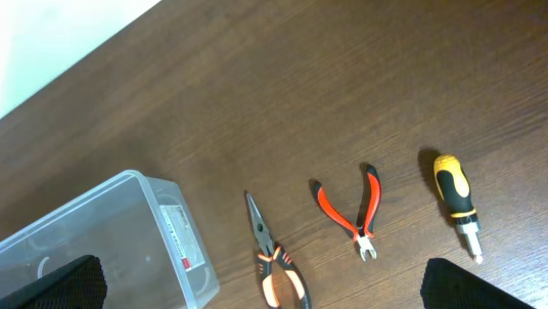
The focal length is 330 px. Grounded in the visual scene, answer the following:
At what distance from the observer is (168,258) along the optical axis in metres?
0.454

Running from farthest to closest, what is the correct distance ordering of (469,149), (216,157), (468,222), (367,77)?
(216,157) > (367,77) > (469,149) > (468,222)

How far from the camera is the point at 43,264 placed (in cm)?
50.1

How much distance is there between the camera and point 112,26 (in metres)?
0.506

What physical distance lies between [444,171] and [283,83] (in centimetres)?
22.0

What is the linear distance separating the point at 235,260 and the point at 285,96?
22.5 cm

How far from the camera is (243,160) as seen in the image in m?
0.445

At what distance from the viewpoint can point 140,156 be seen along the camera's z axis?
483mm

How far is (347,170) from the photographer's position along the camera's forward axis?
41.3cm

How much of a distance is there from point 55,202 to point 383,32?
0.543 m

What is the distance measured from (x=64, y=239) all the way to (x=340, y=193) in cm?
41.7

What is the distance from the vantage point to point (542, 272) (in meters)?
0.355

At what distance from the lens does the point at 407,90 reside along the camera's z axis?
406 millimetres

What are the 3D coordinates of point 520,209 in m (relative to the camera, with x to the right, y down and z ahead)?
(0.267, 0.059, 0.366)

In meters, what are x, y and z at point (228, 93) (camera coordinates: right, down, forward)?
(-0.064, -0.085, 0.461)

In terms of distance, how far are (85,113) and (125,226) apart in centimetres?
19.5

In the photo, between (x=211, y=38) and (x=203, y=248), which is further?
(x=211, y=38)

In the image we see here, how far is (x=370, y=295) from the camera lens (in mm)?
391

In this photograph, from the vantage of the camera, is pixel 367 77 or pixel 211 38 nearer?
pixel 367 77

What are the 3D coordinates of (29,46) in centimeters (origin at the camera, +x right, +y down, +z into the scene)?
(-35.6, -15.7, 46.5)

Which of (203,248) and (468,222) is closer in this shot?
(468,222)

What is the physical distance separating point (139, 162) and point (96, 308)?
0.420 metres

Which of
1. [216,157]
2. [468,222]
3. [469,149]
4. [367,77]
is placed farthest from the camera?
[216,157]
